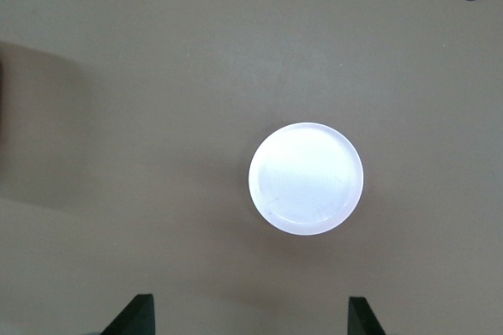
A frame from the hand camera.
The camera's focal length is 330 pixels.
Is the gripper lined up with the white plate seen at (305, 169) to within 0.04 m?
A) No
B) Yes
A

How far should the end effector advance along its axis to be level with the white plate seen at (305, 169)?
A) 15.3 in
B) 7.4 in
A

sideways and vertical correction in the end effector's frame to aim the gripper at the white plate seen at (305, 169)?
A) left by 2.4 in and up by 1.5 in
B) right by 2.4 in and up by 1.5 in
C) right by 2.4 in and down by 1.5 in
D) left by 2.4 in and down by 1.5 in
B

